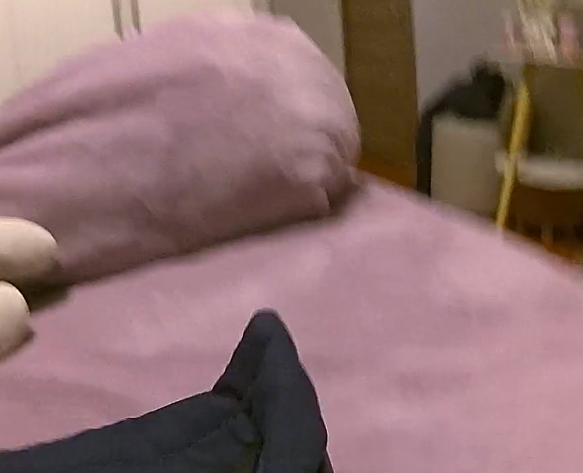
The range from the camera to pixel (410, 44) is 2786 mm.
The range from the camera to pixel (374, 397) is 249 mm.
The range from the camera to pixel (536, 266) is 383 mm.
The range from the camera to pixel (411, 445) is 212 mm.
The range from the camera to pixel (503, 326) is 301 mm.
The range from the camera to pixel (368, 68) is 3287 mm.
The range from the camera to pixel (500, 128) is 1854 mm.
